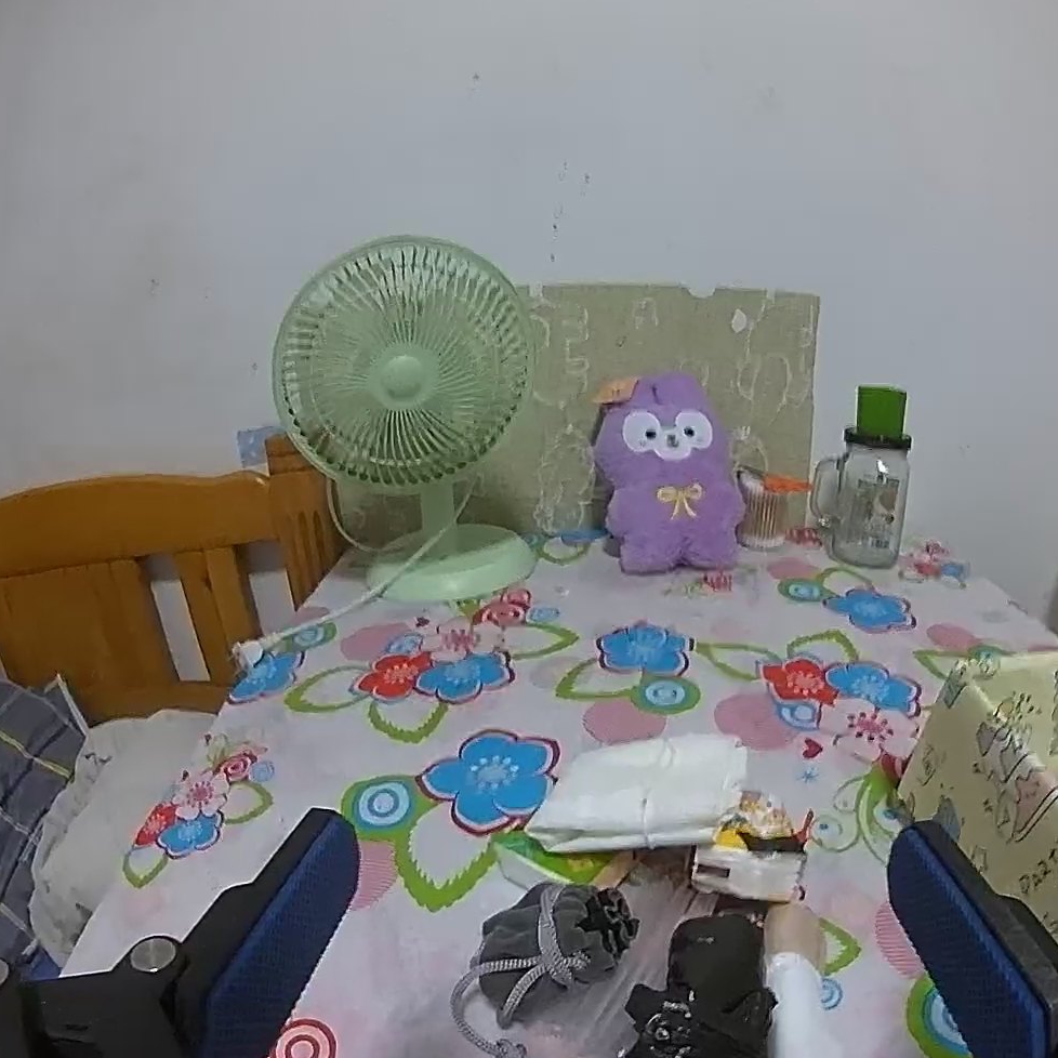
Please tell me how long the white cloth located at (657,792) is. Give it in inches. 3.5 inches
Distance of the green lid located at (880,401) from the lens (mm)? 611 millimetres
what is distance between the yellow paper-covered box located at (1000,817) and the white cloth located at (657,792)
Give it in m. 0.152 metres
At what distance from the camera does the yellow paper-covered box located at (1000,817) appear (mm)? 244 millimetres
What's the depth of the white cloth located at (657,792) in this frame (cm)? 28.4 centimetres
